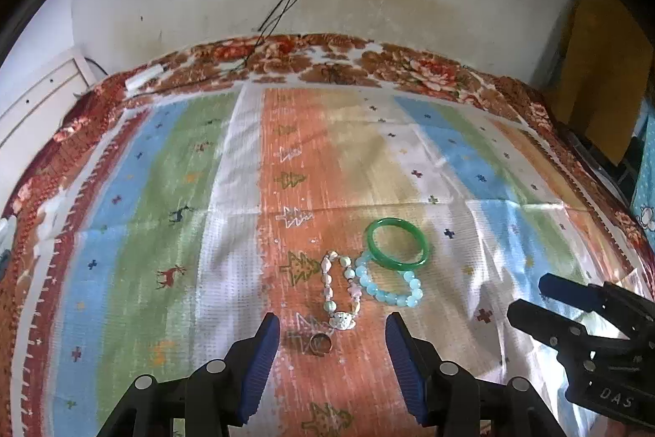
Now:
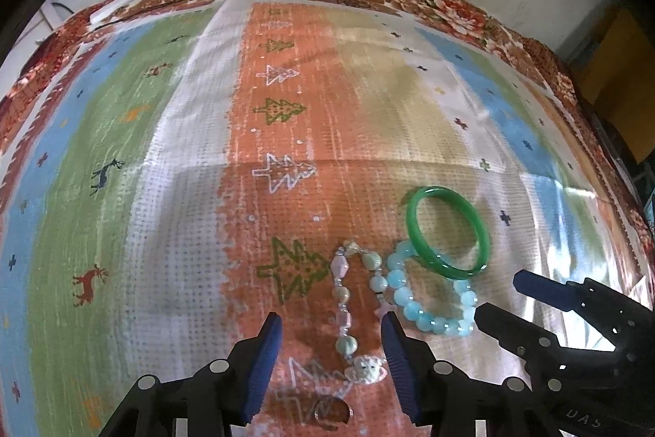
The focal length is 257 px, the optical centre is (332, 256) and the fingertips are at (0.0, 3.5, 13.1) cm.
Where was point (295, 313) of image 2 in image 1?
[300, 290]
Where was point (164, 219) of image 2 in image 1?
[225, 241]
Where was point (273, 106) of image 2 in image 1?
[286, 176]
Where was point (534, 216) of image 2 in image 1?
[478, 229]
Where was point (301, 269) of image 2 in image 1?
[304, 267]
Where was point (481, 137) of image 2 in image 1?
[434, 180]
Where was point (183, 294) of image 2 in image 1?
[236, 280]
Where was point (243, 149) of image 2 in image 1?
[270, 204]
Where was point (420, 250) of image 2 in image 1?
[376, 256]
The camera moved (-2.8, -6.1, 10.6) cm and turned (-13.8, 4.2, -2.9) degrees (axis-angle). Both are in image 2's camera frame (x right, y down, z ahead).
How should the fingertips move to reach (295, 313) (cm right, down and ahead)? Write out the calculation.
Same point in image 1: (300, 290)
Lens distortion: small
Without the rotation = (300, 290) rotated by (13.8, -4.2, 2.9) degrees = (281, 226)
Disparity in y = 226 - 313 = -87 px
Pixels from centre = 226 - 256 = -30 px
Depth = (focal length × move down - pixels from centre × move ahead) / disparity = (257 × (-6.1) - (-30) × 10.6) / (-87) = (-1567.7 - (-318)) / (-87) = -1249.7 / (-87) = 14.4 cm
Right of the camera = (x - centre x) × depth / focal length = (295 - 332) × 14.4 / 257 = -2.1 cm
Down from the camera = (y - centre y) × depth / focal length = (313 - 256) × 14.4 / 257 = 3.2 cm
Offset = (right, down, depth) - fingertips = (-2.1, 3.2, 14.4) - (0.0, 3.5, 13.1) = (-2.1, -0.3, 1.3) cm
Between the fingers? maybe
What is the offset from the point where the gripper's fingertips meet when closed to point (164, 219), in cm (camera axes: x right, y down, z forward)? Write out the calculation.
Same point in image 1: (225, 241)
Lens distortion: large, but it has little effect on this depth
Without the rotation = (225, 241) rotated by (13.8, -4.2, 2.9) degrees = (199, 169)
Disparity in y = 169 - 219 = -50 px
Pixels from centre = 169 - 256 = -87 px
Depth = (focal length × move down - pixels from centre × move ahead) / disparity = (257 × (-6.1) - (-87) × 10.6) / (-50) = (-1567.7 - (-922.2)) / (-50) = -645.5 / (-50) = 12.9 cm
Right of the camera ≈ -10.0 cm
Down from the camera ≈ -2.2 cm
Offset = (right, down, depth) - fingertips = (-10.0, -2.2, 12.9) - (0.0, 3.5, 13.1) = (-10.0, -5.7, -0.2) cm
Between the fingers? no
